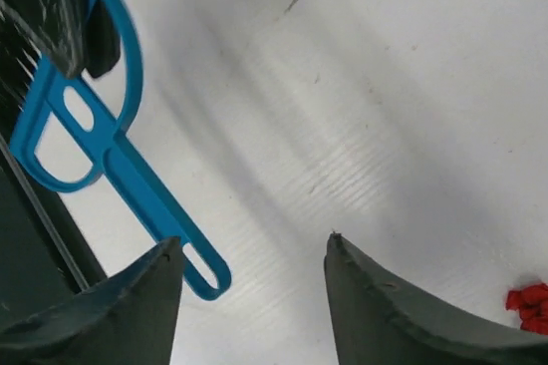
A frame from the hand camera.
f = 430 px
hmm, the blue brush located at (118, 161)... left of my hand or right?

left

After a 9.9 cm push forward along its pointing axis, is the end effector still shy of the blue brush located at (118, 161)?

nope

